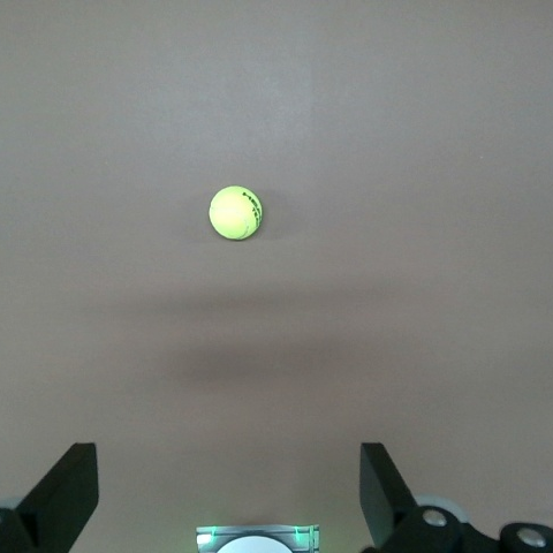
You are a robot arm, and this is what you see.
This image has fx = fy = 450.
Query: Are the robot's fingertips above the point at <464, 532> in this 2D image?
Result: Yes.
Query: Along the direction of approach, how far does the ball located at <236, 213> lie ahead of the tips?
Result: 15.2 in from the fingertips.
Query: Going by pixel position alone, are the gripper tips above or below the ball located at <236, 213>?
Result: The gripper tips appear below the ball located at <236, 213> in the image.
